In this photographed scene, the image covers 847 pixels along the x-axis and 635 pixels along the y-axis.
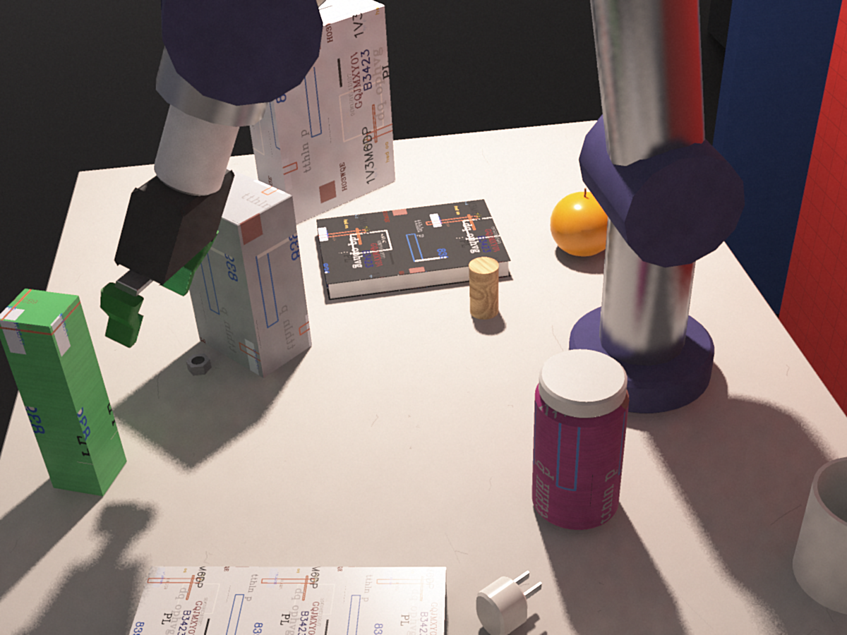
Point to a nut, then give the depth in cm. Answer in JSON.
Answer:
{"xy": [198, 364], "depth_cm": 96.7}

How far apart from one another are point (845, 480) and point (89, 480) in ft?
1.905

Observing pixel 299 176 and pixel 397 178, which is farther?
pixel 397 178

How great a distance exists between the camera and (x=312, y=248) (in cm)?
114.0

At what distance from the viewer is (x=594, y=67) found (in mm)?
3741

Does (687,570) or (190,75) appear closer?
(190,75)

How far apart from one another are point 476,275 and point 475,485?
0.233m

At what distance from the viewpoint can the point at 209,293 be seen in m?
0.953

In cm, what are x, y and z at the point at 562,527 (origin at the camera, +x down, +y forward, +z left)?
(16.0, 79.3, -10.6)

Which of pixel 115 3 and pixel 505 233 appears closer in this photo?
pixel 505 233

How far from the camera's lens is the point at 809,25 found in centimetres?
207.6

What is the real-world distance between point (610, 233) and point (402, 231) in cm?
32.3

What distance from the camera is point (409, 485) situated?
845 millimetres

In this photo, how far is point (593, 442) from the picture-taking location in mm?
738

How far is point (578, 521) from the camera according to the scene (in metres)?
0.786

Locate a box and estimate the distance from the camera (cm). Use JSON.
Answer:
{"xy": [253, 281], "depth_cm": 90.4}

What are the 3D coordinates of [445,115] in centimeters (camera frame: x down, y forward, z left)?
(-67.5, 347.4, -7.2)

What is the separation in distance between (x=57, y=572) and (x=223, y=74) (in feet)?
1.317

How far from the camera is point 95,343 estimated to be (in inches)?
40.01
